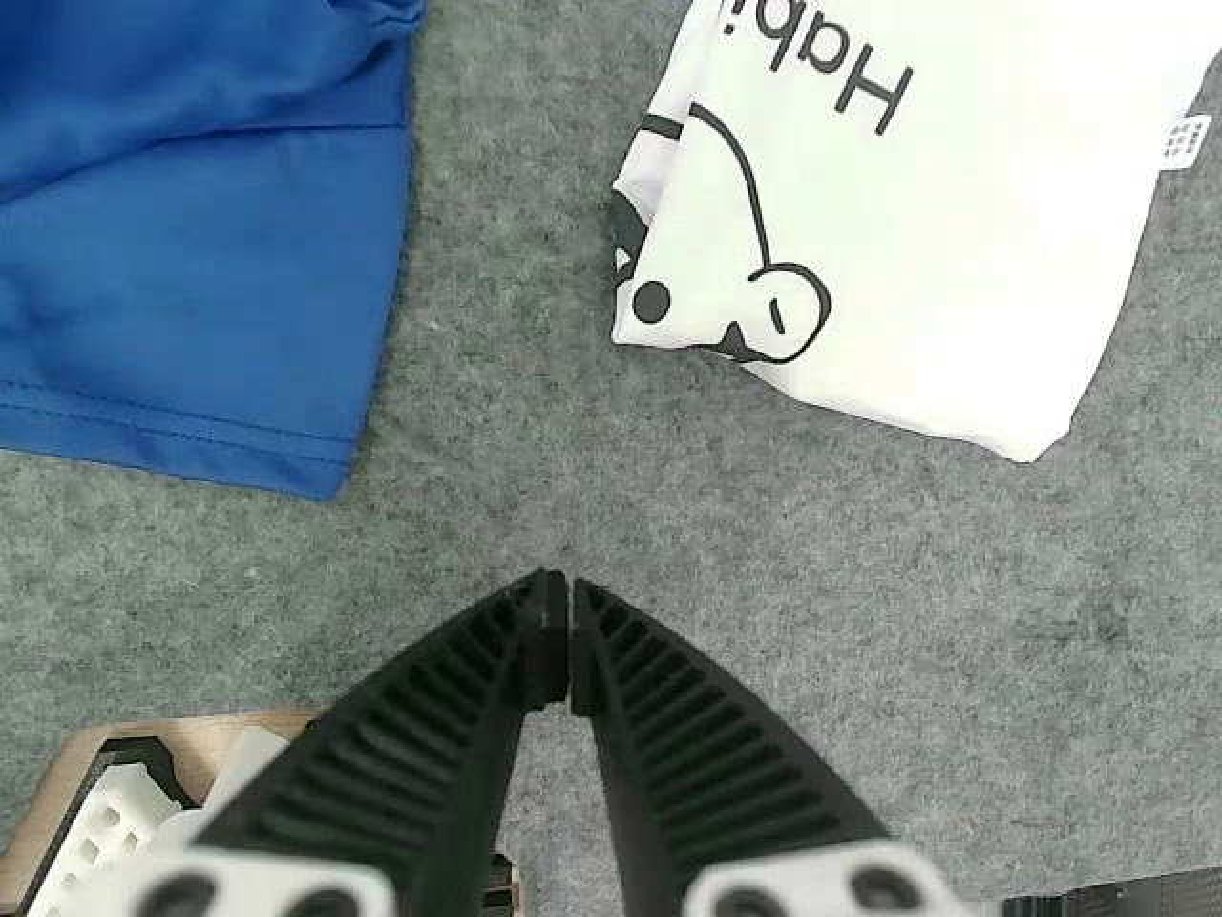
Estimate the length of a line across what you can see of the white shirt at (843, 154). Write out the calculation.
True span ≈ 14.1 cm
Endpoints: (652, 102), (1140, 237)
Span in the image = sqrt((1140 - 652)^2 + (237 - 102)^2) = 506 px
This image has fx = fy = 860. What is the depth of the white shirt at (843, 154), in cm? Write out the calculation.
Depth = focal length * true span / span in the image = 860 * 14.1 / 506 = 24.0 cm
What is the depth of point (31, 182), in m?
0.21
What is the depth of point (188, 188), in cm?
21.6
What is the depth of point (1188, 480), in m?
0.30
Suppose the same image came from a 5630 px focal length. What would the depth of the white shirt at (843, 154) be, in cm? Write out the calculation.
Depth = focal length * true span / span in the image = 5630 * 14.1 / 506 = 156.9 cm
